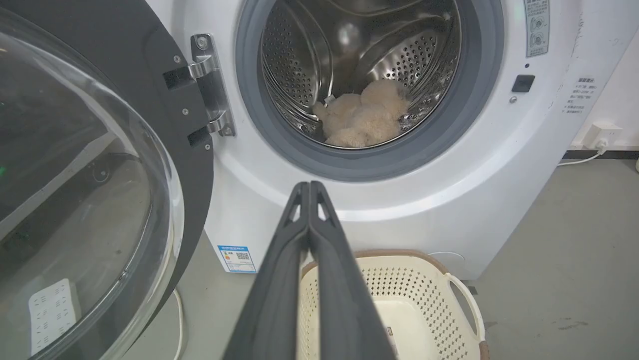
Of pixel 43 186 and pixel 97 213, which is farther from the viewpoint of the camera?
pixel 97 213

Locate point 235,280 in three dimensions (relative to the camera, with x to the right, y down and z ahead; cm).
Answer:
(-19.9, 27.0, 61.6)

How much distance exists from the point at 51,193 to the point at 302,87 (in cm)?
56.0

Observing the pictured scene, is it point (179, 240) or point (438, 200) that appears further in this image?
point (438, 200)

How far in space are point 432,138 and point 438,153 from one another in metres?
0.026

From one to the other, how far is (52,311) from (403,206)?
481mm

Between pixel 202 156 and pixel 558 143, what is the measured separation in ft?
1.626

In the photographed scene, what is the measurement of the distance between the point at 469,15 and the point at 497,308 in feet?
1.971

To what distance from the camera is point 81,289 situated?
0.252 meters

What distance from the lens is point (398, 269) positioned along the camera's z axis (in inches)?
20.16

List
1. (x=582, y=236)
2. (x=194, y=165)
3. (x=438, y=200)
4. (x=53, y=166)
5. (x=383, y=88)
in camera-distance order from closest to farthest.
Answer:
(x=53, y=166) < (x=194, y=165) < (x=438, y=200) < (x=383, y=88) < (x=582, y=236)

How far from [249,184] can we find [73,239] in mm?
231

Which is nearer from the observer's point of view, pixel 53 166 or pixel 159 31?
pixel 53 166

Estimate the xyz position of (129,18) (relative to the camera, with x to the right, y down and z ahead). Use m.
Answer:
(-0.166, -0.139, 0.213)

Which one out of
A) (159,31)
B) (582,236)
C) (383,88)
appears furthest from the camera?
(582,236)

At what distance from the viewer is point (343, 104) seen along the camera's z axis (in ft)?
1.912

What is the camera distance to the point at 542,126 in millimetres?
315

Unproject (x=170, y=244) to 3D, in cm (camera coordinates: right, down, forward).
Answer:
(-13.8, 6.8, 23.4)

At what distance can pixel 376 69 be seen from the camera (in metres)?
0.657

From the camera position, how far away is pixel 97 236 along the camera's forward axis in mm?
256

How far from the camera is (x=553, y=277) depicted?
0.574m

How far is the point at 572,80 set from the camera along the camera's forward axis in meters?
0.277

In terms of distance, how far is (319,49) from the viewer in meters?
0.636
